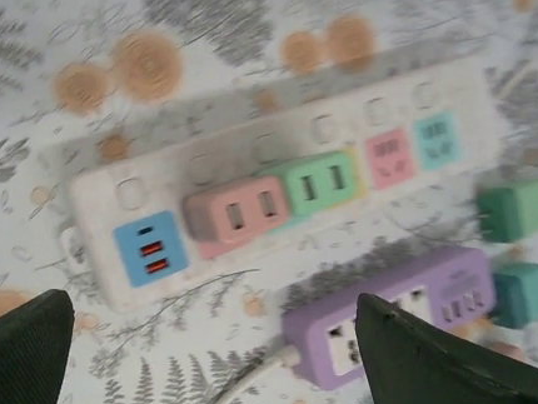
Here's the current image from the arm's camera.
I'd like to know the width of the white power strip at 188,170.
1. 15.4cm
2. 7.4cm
2.

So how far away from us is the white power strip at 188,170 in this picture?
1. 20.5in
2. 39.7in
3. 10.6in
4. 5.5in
3.

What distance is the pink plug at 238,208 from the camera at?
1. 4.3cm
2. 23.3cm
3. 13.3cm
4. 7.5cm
2.

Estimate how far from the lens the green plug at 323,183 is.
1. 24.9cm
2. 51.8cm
1.

